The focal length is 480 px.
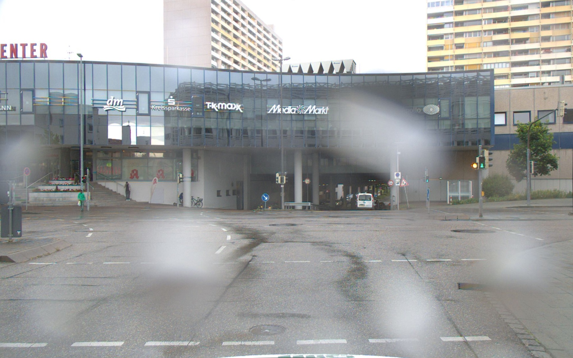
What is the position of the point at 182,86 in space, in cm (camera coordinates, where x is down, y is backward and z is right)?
(-776, -4380, -985)

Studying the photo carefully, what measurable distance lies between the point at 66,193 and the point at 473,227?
118 feet

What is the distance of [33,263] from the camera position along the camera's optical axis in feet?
30.4

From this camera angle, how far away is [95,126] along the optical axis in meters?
42.0

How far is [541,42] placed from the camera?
6758 millimetres

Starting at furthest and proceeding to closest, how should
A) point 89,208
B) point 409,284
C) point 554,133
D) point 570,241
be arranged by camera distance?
1. point 554,133
2. point 89,208
3. point 570,241
4. point 409,284

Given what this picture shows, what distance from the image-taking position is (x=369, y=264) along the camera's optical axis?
358 inches

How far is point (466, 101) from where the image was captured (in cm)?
4673

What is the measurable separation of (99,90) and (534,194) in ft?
128

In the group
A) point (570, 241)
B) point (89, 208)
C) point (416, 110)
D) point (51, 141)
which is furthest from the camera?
point (416, 110)

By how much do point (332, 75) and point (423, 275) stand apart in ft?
135

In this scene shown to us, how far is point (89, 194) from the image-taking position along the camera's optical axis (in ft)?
125

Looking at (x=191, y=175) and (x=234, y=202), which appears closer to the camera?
(x=191, y=175)

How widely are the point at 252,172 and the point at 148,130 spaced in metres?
19.7

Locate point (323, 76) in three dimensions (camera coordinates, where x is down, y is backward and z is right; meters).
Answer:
(-9.32, -47.41, 3.19)

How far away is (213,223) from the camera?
2088 centimetres

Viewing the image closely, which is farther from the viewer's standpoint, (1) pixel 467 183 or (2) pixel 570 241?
(1) pixel 467 183

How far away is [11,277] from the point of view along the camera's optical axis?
25.9ft

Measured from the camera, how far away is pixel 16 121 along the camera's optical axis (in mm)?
37547

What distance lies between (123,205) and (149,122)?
7668 millimetres

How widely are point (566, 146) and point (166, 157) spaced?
136 ft

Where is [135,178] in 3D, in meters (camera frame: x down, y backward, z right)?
(0.20, -47.60, -15.37)

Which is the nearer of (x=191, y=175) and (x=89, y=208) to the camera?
(x=89, y=208)
